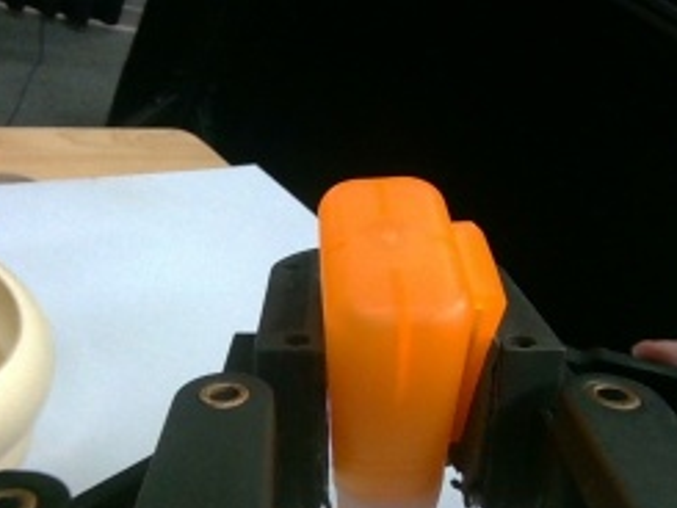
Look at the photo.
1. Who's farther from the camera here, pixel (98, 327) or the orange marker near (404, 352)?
Pixel (98, 327)
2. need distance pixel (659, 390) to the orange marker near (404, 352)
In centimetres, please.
18.0 centimetres
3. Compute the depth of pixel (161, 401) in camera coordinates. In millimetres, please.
325 millimetres
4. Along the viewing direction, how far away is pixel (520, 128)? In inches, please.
44.1 inches
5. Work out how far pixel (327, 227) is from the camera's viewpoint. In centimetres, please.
8.9 centimetres
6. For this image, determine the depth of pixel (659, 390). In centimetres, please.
21.6 centimetres
